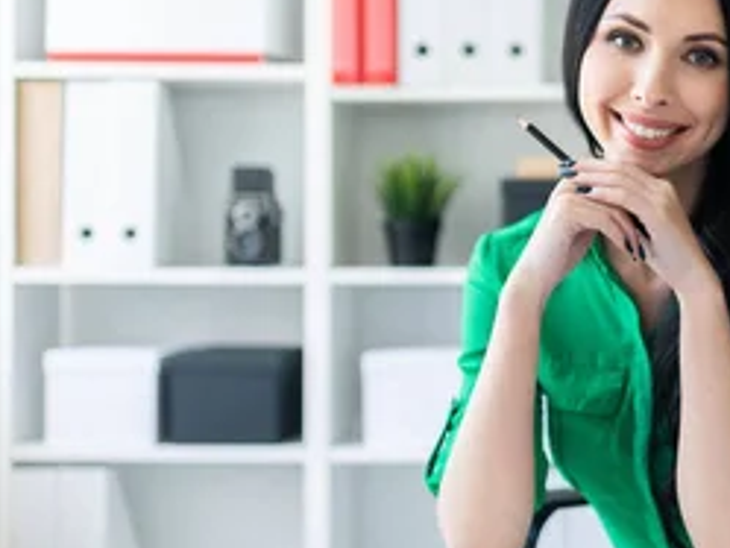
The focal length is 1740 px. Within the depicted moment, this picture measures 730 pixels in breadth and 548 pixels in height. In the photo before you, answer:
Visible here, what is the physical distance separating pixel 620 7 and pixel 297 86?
1.79 metres

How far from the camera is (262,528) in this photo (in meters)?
3.49

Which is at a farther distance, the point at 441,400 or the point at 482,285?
the point at 441,400

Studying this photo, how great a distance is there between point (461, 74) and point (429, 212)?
263 mm

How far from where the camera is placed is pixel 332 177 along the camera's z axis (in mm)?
3223

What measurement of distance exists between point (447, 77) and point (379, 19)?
6.2 inches

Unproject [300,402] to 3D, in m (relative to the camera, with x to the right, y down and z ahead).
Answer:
(-0.12, 0.24, 3.29)

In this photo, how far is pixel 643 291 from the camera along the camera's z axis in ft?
5.90

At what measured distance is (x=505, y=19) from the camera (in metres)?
3.14

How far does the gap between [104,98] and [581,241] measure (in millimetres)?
1756

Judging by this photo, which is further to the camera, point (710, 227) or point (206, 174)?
point (206, 174)

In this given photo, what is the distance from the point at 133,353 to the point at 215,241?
1.15 ft

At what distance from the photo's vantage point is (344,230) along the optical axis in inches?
133

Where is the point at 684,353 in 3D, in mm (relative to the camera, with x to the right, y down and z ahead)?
(292, 72, 1573)

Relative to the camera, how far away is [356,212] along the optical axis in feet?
11.3

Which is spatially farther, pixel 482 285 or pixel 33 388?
pixel 33 388

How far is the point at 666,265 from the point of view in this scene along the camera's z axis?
1564mm

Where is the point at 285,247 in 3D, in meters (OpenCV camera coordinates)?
(-0.15, -0.05, 3.47)

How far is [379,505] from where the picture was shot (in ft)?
11.4

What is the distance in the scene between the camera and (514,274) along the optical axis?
1617 millimetres

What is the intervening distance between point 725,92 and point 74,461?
74.6 inches
